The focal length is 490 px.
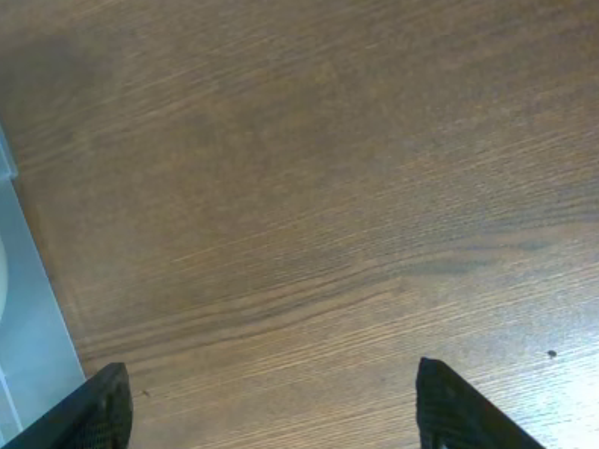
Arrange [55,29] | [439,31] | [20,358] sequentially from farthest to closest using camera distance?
[55,29], [439,31], [20,358]

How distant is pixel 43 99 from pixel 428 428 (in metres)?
0.382

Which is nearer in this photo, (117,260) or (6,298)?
(6,298)

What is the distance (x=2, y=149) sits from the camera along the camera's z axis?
36.2 cm

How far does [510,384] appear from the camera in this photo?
33.7cm

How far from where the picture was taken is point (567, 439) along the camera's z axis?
0.334 m

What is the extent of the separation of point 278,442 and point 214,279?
0.400 feet

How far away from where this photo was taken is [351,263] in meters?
0.347

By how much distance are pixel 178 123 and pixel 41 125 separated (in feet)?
0.368

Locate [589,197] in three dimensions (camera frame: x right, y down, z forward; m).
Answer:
(0.189, -0.018, 0.336)

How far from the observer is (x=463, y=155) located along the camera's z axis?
1.124 feet

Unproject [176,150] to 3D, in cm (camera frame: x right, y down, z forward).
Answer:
(-9.2, -5.5, 35.9)

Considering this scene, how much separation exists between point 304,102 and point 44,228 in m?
0.220

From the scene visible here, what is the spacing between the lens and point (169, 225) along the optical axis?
0.358 meters

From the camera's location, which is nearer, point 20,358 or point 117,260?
point 20,358

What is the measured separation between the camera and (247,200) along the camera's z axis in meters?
0.354

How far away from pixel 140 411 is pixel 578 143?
0.358 m

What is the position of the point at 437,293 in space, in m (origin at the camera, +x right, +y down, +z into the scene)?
(0.093, 0.046, 0.342)

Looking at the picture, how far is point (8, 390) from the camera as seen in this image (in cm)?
28.7

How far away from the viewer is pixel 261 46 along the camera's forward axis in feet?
1.167

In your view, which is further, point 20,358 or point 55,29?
point 55,29

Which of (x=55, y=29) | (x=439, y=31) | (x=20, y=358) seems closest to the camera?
(x=20, y=358)

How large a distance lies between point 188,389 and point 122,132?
197 mm
